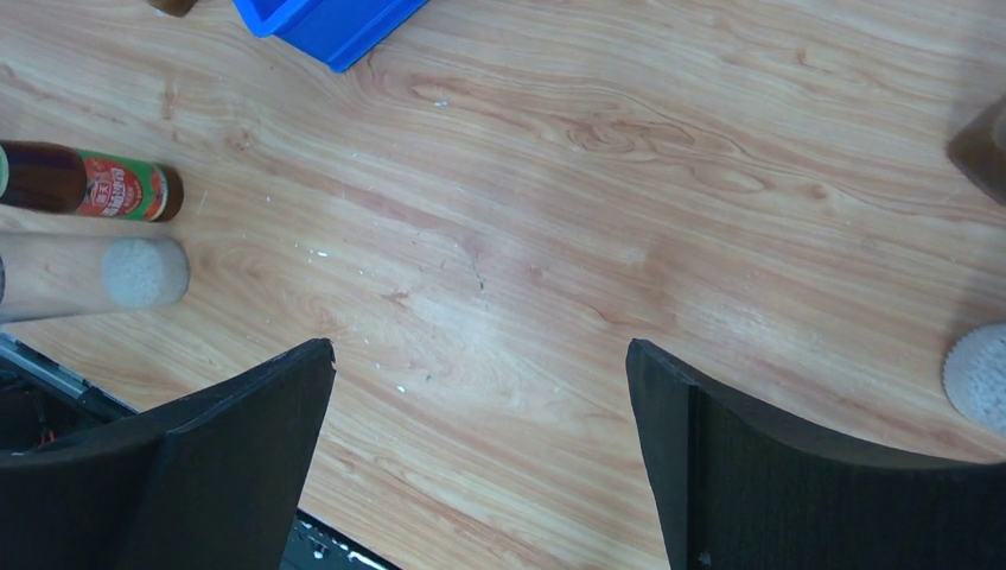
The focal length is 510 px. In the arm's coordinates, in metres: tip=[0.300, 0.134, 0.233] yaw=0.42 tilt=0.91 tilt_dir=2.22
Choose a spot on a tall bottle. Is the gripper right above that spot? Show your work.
Tall bottle: at (61, 178)
Spot straight below the gripper: (576, 313)
Error right in the picture ≈ -0.353 m
Error up in the picture ≈ 0.093 m
Picture right, in the arm's axes = (cos(yaw), sin(yaw)) = (cos(0.42), sin(0.42)) = (0.913, 0.408)
Picture up, in the arm's axes = (-sin(yaw), cos(yaw)) = (-0.408, 0.913)
Move = error right × picture right + error up × picture up = -0.353 × (0.913, 0.408) + 0.093 × (-0.408, 0.913) = (-0.360, -0.059) m
Target = tip + move = (0.300, 0.134) + (-0.360, -0.059) = (-0.060, 0.075) m
Length of the move = √((-0.360)² + (-0.059)²) = 0.365 m
Lined up (within 0.02 m)? 0.365 ≥ 0.02, so no
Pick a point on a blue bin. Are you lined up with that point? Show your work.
Blue bin: at (333, 29)
Spot straight below the gripper: (576, 313)
Error right in the picture ≈ -0.157 m
Error up in the picture ≈ 0.193 m
Picture right, in the arm's axes = (cos(yaw), sin(yaw)) = (cos(0.42), sin(0.42)) = (0.913, 0.408)
Picture up, in the arm's axes = (-sin(yaw), cos(yaw)) = (-0.408, 0.913)
Move = error right × picture right + error up × picture up = -0.157 × (0.913, 0.408) + 0.193 × (-0.408, 0.913) = (-0.222, 0.112) m
Target = tip + move = (0.300, 0.134) + (-0.222, 0.112) = (0.078, 0.246) m
Length of the move = √((-0.222)² + 0.112²) = 0.249 m
Lined up (within 0.02 m)? 0.249 ≥ 0.02, so no
